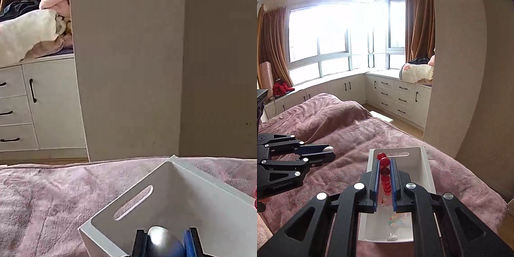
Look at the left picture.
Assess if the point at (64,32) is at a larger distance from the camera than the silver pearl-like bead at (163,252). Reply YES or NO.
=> YES.
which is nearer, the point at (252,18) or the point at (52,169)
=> The point at (52,169).
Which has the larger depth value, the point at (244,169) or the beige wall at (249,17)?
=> The beige wall at (249,17).
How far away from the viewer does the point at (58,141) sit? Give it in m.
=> 1.522 metres.
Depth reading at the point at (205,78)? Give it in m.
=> 1.027 metres.
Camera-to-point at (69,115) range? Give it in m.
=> 1.432 metres.
